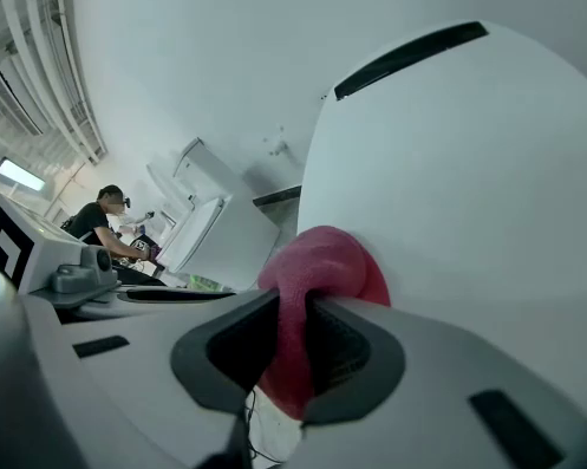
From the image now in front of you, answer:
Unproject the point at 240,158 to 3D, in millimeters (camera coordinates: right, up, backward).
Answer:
(-353, 491, -1072)

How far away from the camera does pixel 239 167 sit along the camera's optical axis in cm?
116.0

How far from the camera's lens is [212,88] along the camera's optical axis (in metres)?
0.65

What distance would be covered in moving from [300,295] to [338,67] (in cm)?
67.8

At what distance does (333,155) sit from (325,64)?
0.50 metres

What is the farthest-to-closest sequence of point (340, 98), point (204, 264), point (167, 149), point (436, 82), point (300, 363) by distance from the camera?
point (167, 149) > point (204, 264) > point (340, 98) > point (436, 82) > point (300, 363)

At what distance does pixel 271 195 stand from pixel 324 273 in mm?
1271

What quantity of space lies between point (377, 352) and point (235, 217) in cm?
89.1

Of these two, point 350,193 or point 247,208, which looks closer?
point 350,193

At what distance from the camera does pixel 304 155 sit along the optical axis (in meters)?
0.85

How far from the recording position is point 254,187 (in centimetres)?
131.4

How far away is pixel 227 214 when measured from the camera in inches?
33.06

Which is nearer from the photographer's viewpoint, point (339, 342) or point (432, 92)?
point (339, 342)

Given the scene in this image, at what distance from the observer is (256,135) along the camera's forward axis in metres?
0.84

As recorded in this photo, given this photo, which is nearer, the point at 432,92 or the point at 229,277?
the point at 432,92

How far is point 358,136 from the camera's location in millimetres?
208

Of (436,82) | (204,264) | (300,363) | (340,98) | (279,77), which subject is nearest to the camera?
(300,363)

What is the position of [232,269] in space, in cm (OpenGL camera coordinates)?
(-31.9, -19.1, -91.1)

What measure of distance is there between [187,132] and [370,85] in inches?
50.93

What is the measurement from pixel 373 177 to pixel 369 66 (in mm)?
243

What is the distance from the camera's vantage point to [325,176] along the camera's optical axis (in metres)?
0.22

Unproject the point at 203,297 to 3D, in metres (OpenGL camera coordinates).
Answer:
(-0.076, -0.055, -0.142)

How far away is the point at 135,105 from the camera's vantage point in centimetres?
92.7
